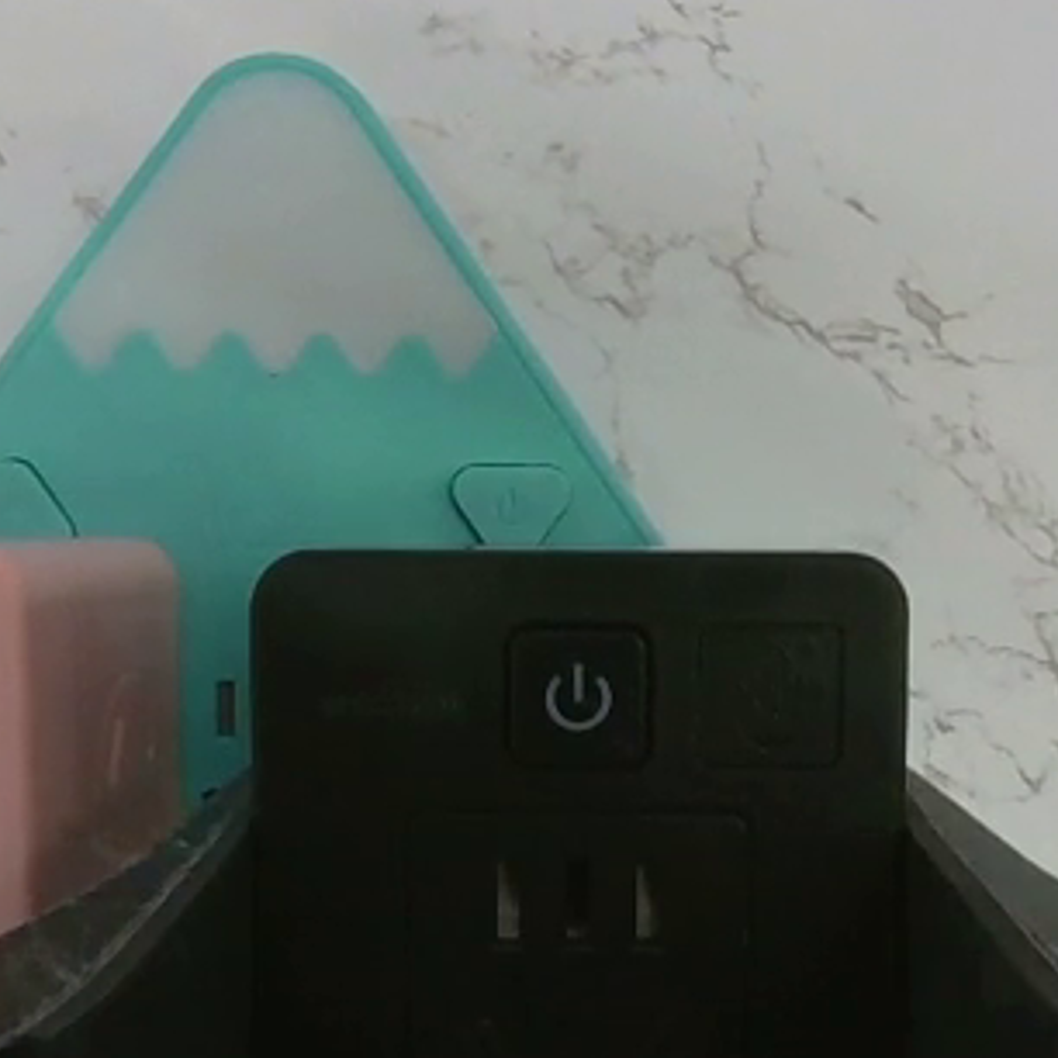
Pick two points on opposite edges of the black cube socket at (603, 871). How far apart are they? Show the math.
True size ≈ 5.8 cm
Opposite edges: (261, 871), (897, 871)
Apparent size = 897 - 261 = 636 px
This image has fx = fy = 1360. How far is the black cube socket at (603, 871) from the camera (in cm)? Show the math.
Depth = focal length × true size / apparent size = 1360 × 5.8 / 636 = 12.4 cm
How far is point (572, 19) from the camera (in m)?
0.248
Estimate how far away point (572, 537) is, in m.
0.226
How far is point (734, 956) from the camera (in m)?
0.122
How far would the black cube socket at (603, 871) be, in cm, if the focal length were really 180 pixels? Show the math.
Depth = focal length × true size / apparent size = 180 × 5.8 / 636 = 1.6 cm
